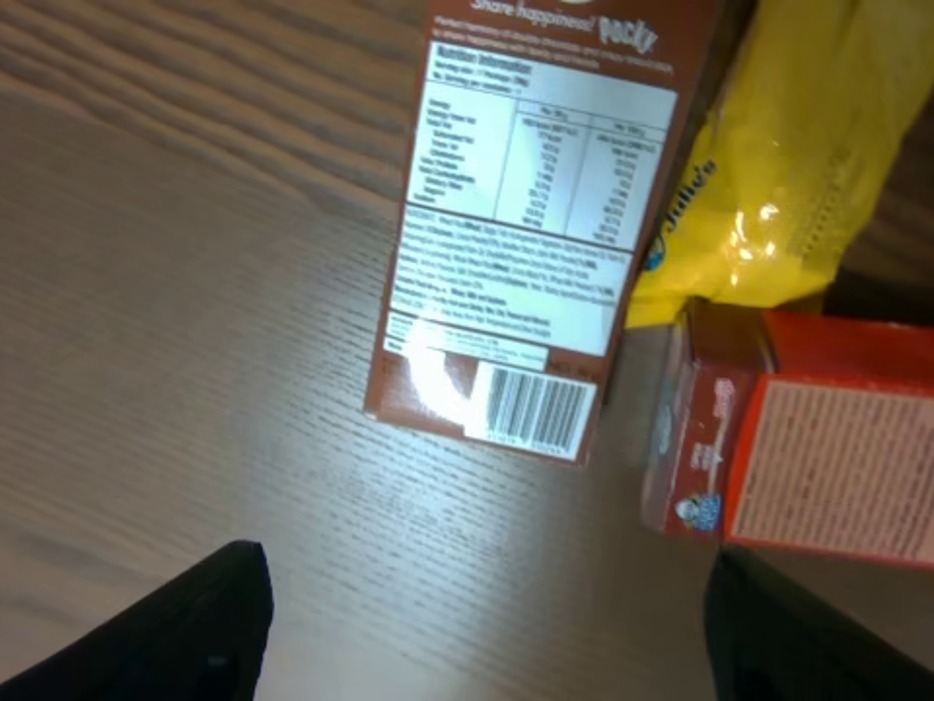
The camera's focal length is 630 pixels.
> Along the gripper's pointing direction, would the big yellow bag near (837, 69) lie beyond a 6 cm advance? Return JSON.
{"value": true}
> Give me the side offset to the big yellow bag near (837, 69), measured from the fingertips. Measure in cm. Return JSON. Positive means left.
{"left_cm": -9.0}
